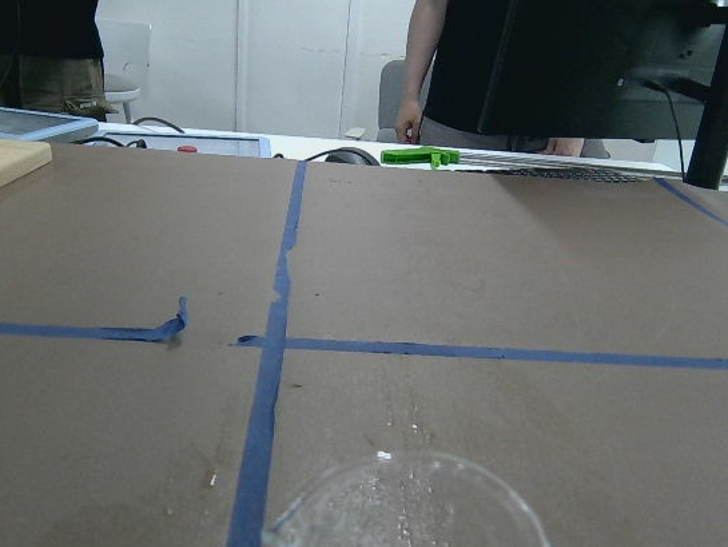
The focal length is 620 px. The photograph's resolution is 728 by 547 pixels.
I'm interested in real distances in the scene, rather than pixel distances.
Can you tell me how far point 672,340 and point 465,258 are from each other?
0.468 ft

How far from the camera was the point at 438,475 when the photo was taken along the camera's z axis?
0.741 feet

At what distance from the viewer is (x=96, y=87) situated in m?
1.671

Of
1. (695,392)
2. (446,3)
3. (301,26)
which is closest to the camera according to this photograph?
(695,392)

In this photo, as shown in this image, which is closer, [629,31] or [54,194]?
[54,194]

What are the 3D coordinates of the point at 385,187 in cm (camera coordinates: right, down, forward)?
(2.1, -8.3, 59.8)

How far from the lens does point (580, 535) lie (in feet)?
0.675

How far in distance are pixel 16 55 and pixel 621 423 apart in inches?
67.05

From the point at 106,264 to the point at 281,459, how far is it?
20.6 centimetres

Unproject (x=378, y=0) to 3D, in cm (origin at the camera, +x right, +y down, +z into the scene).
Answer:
(5.6, -104.4, 236.9)

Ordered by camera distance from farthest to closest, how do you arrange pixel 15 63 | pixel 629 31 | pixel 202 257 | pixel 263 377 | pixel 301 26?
1. pixel 301 26
2. pixel 15 63
3. pixel 629 31
4. pixel 202 257
5. pixel 263 377

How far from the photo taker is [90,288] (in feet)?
1.114

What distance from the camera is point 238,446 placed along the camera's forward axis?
0.230 m

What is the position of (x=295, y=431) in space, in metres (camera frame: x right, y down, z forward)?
(-0.027, 0.062, 0.242)

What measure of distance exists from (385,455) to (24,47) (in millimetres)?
1670

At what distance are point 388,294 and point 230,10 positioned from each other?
227.7 centimetres

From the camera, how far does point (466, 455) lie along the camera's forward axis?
0.238 metres

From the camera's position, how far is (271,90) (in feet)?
8.086

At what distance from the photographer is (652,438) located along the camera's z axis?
26.0cm

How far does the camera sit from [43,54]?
1.538 metres

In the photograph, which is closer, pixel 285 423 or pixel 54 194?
pixel 285 423

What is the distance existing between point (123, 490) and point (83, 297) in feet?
0.510

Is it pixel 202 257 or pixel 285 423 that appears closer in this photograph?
pixel 285 423
